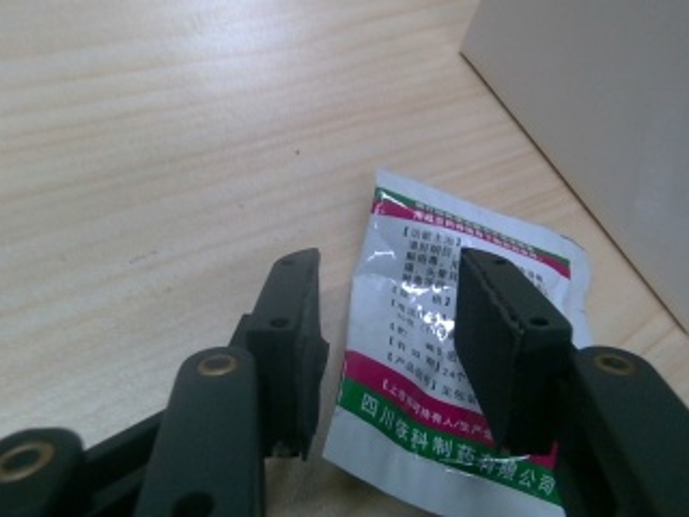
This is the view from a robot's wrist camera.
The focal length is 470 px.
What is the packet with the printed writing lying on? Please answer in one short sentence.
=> The packet is lying on a light wood-grain surface.
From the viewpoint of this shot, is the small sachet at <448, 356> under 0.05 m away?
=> no
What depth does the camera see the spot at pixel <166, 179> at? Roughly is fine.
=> The depth is 0.13 m.
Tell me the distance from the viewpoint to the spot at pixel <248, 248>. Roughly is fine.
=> The spot at pixel <248, 248> sits about 0.12 m away.
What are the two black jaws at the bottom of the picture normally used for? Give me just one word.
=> Gripping
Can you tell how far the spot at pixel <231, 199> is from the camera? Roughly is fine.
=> It's 0.13 m away.
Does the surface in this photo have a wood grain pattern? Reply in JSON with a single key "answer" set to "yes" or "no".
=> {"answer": "yes"}
